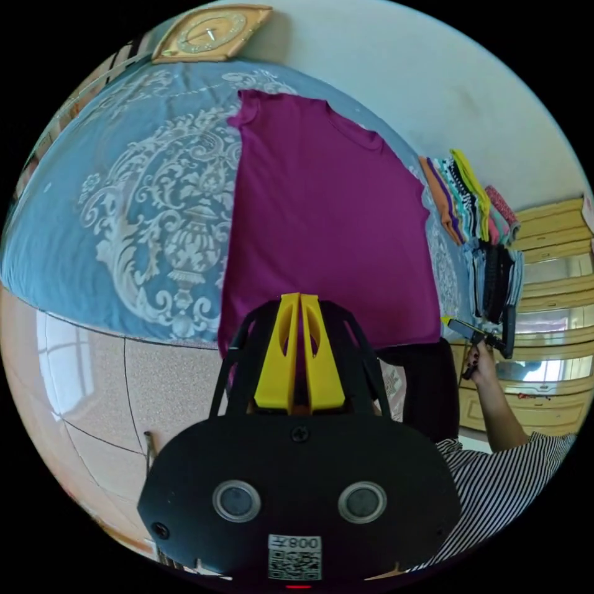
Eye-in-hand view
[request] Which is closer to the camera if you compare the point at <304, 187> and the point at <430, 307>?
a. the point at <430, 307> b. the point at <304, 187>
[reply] b. the point at <304, 187>
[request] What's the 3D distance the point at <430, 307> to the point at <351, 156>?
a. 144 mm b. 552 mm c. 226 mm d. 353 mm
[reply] b. 552 mm
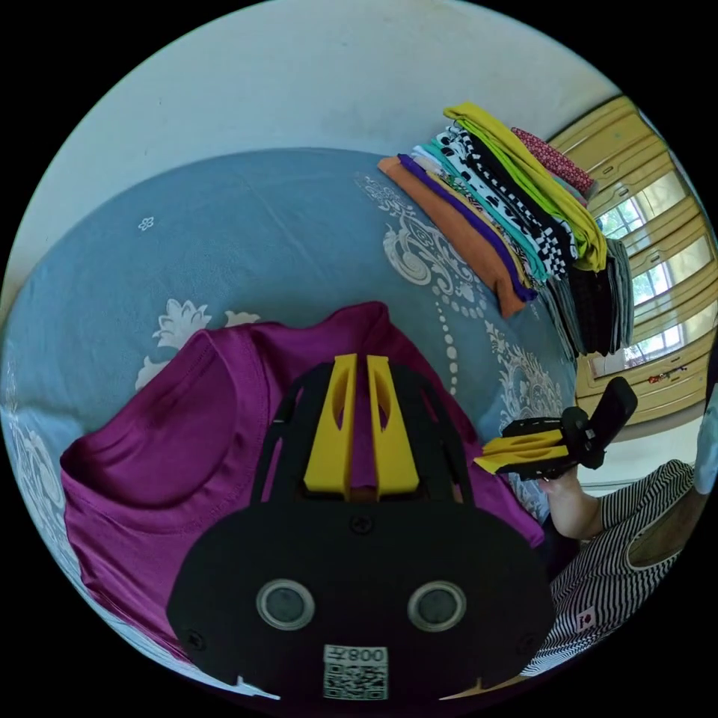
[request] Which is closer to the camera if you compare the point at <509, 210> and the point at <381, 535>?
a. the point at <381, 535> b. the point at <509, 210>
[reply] a. the point at <381, 535>
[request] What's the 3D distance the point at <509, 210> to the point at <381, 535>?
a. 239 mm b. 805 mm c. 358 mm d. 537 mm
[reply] d. 537 mm
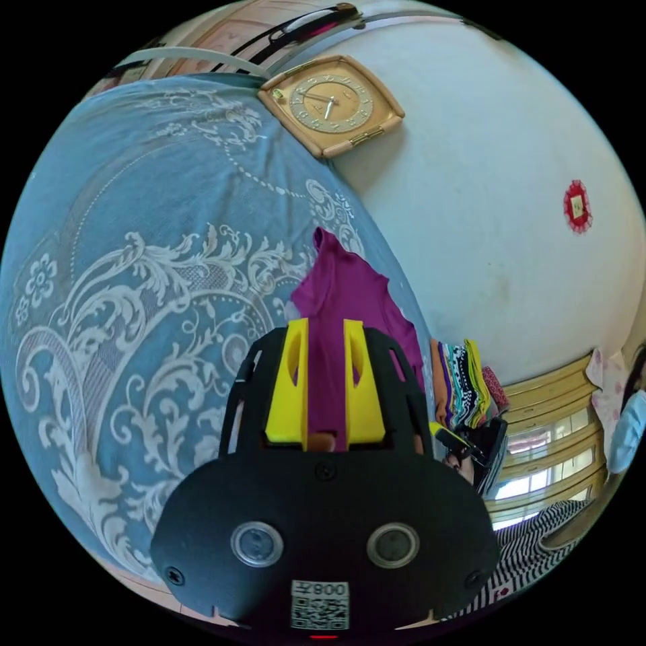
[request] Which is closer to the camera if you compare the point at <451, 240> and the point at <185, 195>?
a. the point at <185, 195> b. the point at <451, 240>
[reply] a. the point at <185, 195>
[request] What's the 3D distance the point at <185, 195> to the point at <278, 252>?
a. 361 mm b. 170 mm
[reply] b. 170 mm
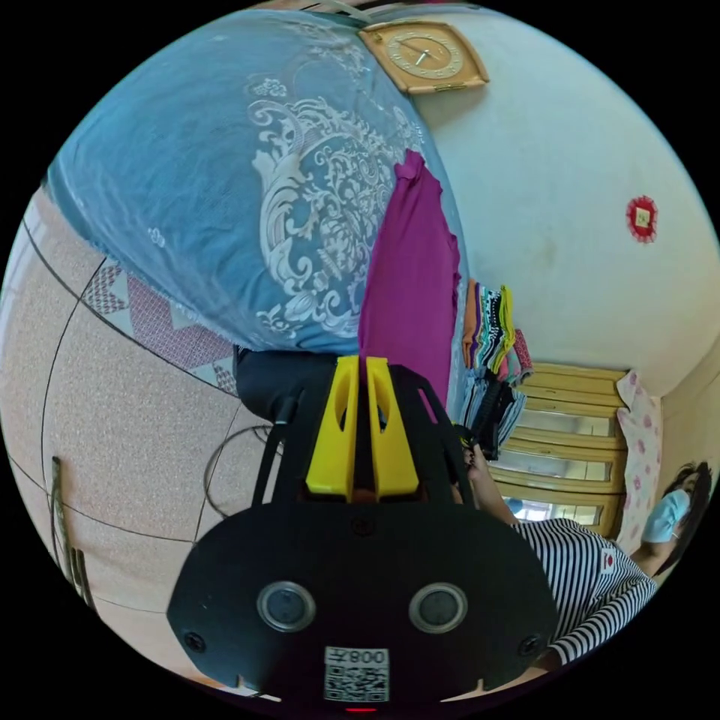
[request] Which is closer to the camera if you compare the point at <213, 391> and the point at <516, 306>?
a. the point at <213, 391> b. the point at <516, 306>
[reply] a. the point at <213, 391>
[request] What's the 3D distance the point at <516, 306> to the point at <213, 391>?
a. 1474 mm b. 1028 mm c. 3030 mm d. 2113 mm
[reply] d. 2113 mm
